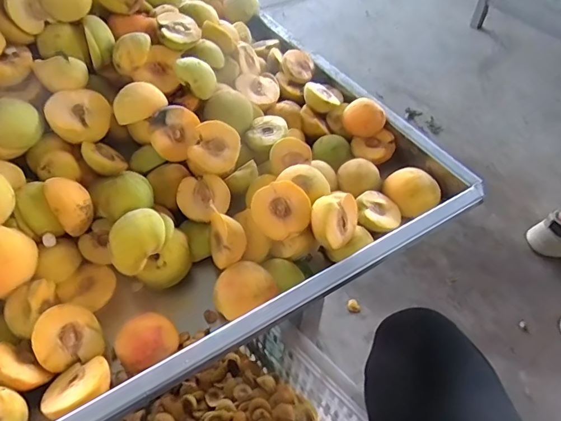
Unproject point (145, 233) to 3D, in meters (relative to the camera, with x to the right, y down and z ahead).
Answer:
(-0.141, 0.024, 0.454)

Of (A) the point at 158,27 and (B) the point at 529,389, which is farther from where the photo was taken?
(B) the point at 529,389

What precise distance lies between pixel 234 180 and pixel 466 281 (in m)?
0.673

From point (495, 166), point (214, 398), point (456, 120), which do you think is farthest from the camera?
point (456, 120)

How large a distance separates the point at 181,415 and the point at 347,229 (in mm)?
451

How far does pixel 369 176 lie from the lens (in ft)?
1.971

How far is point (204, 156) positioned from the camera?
1.723ft

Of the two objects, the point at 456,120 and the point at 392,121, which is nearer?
the point at 392,121

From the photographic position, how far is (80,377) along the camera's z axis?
0.399 m

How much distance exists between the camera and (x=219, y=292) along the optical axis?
472 millimetres

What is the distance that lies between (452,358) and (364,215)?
0.200 m

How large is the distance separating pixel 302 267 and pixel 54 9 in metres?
0.443

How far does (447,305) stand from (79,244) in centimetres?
76.0

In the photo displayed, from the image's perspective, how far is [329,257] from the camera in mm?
542

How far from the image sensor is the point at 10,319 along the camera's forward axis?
16.73 inches

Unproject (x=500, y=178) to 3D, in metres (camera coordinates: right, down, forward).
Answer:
(0.603, -0.088, 1.187)

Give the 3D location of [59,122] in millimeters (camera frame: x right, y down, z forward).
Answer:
(-265, -106, 518)

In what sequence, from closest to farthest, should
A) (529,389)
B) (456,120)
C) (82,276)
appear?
(82,276) → (529,389) → (456,120)

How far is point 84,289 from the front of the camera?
47.2cm

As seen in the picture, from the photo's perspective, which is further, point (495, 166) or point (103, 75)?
point (495, 166)

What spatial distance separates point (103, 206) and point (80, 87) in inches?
6.45

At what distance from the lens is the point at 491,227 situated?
1.129m

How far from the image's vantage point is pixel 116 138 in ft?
1.868
